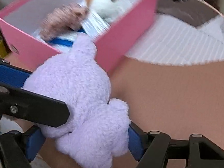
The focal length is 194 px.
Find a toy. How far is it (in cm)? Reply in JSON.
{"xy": [77, 94], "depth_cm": 13.0}
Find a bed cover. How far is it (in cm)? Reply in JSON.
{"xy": [196, 105], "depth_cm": 29.6}
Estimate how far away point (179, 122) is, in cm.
28.2
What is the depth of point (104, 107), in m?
0.132
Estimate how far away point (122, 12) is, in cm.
38.2
